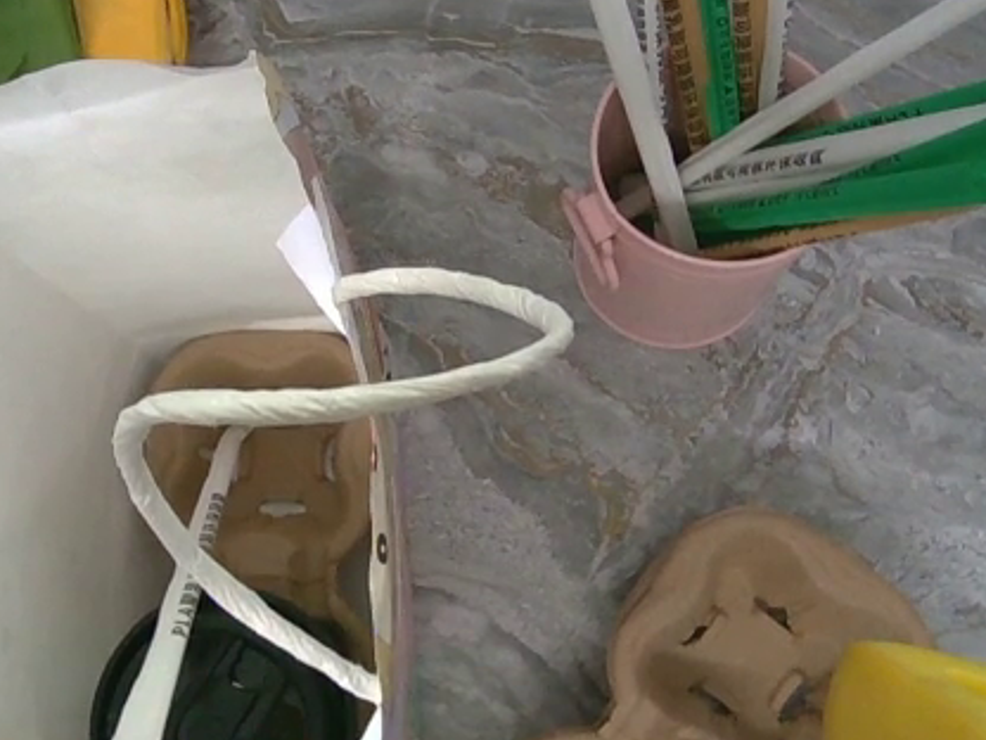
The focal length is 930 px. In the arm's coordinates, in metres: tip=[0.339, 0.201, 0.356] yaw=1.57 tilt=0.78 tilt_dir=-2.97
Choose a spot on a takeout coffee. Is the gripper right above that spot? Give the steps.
Takeout coffee: at (223, 738)
Spot straight below the gripper: (495, 664)
Offset right in the image ≈ -0.082 m
Offset up in the image ≈ -0.020 m
Image right, in the arm's axes = (cos(yaw), sin(yaw)) = (cos(1.57), sin(1.57)) = (0.001, 1.000)
Image up, in the arm's axes = (-sin(yaw), cos(yaw)) = (-1.000, 0.001)
Move = offset right × image right + offset up × image up = -0.082 × (0.001, 1.000) + (-0.020) × (-1.000, 0.001) = (0.020, -0.082) m
Target = tip + move = (0.339, 0.201) + (0.020, -0.082) = (0.359, 0.119) m
Distance to move = √(0.020² + (-0.082)²) = 0.084 m
Lined up (within 0.02 m)? 0.084 ≥ 0.02, so no
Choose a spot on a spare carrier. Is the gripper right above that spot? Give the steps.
Spare carrier: at (693, 726)
Spot straight below the gripper: (495, 664)
Offset right in the image ≈ 0.075 m
Offset up in the image ≈ -0.023 m
Image right, in the arm's axes = (cos(yaw), sin(yaw)) = (cos(1.57), sin(1.57)) = (0.001, 1.000)
Image up, in the arm's axes = (-sin(yaw), cos(yaw)) = (-1.000, 0.001)
Move = offset right × image right + offset up × image up = 0.075 × (0.001, 1.000) + (-0.023) × (-1.000, 0.001) = (0.023, 0.075) m
Target = tip + move = (0.339, 0.201) + (0.023, 0.075) = (0.362, 0.276) m
Distance to move = √(0.023² + 0.075²) = 0.078 m
Lined up (within 0.02 m)? 0.078 ≥ 0.02, so no
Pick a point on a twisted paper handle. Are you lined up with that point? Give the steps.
Twisted paper handle: at (385, 288)
Spot straight below the gripper: (495, 664)
Offset right in the image ≈ -0.006 m
Offset up in the image ≈ 0.068 m
Image right, in the arm's axes = (cos(yaw), sin(yaw)) = (cos(1.57), sin(1.57)) = (0.001, 1.000)
Image up, in the arm's axes = (-sin(yaw), cos(yaw)) = (-1.000, 0.001)
Move = offset right × image right + offset up × image up = -0.006 × (0.001, 1.000) + 0.068 × (-1.000, 0.001) = (-0.068, -0.006) m
Target = tip + move = (0.339, 0.201) + (-0.068, -0.006) = (0.271, 0.195) m
Distance to move = √((-0.068)² + (-0.006)²) = 0.068 m
Lined up (within 0.02 m)? 0.068 ≥ 0.02, so no
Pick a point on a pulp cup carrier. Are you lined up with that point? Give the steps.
Pulp cup carrier: at (278, 463)
Spot straight below the gripper: (495, 664)
Offset right in the image ≈ -0.096 m
Offset up in the image ≈ 0.092 m
Image right, in the arm's axes = (cos(yaw), sin(yaw)) = (cos(1.57), sin(1.57)) = (0.001, 1.000)
Image up, in the arm's axes = (-sin(yaw), cos(yaw)) = (-1.000, 0.001)
Move = offset right × image right + offset up × image up = -0.096 × (0.001, 1.000) + 0.092 × (-1.000, 0.001) = (-0.092, -0.096) m
Target = tip + move = (0.339, 0.201) + (-0.092, -0.096) = (0.247, 0.105) m
Distance to move = √((-0.092)² + (-0.096)²) = 0.133 m
Lined up (within 0.02 m)? 0.133 ≥ 0.02, so no
